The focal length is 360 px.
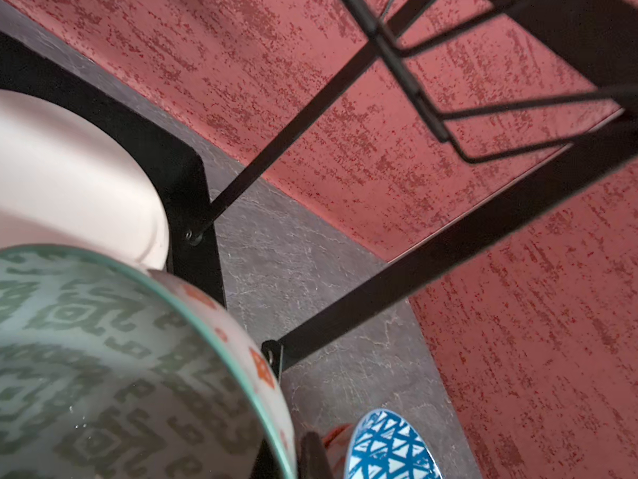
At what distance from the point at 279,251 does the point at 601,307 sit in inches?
18.90

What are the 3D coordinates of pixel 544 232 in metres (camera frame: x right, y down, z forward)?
(0.369, -0.009, 0.635)

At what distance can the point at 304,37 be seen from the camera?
1.269ft

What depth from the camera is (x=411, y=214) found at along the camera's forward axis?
25.99 inches

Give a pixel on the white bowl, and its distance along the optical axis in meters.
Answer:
(3, 192), 0.114 meters

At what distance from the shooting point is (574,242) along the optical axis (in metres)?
0.604

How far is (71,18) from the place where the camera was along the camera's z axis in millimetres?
318

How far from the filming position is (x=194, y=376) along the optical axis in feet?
0.396

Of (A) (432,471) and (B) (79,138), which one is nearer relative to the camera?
(B) (79,138)

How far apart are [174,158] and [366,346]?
0.314m

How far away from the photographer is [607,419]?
0.506 metres

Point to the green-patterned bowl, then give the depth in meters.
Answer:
(68, 412), 0.119 meters

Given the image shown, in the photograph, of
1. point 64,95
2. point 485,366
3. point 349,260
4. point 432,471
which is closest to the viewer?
point 64,95

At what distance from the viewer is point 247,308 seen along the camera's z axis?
306 mm

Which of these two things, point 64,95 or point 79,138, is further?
point 64,95

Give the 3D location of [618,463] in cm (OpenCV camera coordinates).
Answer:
(37.7, 26.8, 48.4)

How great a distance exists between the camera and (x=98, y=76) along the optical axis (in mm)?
314

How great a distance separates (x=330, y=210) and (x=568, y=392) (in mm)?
423

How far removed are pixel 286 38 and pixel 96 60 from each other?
0.195 m
